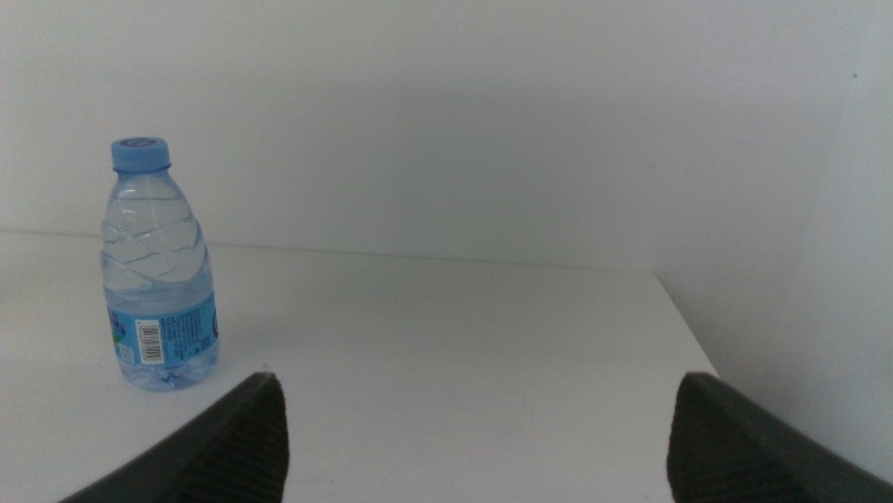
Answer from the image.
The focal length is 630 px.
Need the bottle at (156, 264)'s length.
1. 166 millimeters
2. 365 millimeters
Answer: 1.
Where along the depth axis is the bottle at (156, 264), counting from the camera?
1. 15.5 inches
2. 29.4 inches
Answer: 1.
